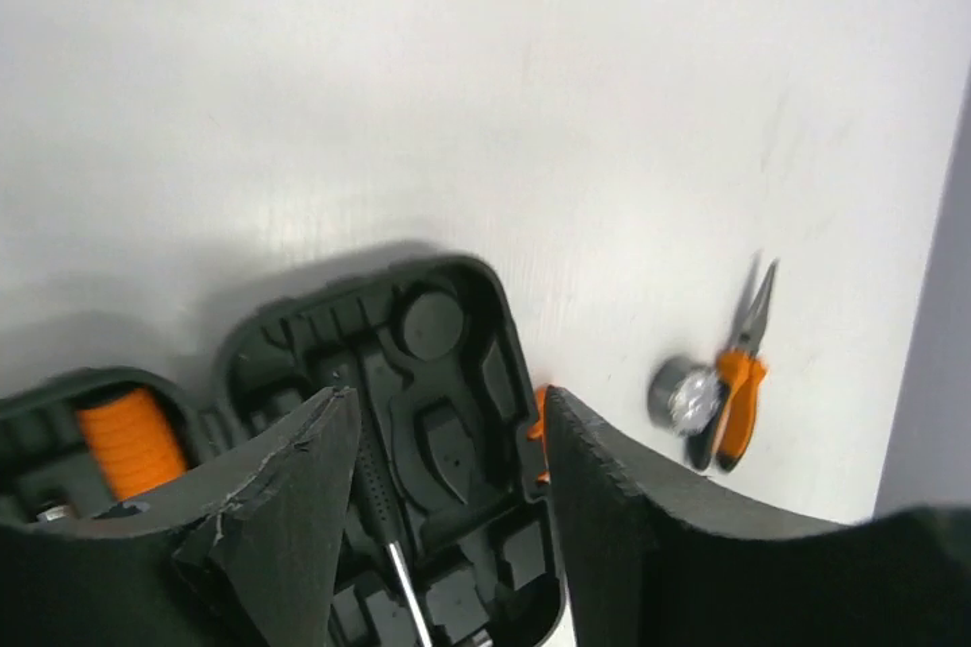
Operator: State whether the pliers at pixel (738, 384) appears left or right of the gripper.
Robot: right
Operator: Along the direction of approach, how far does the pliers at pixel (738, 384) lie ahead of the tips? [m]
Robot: 0.163 m
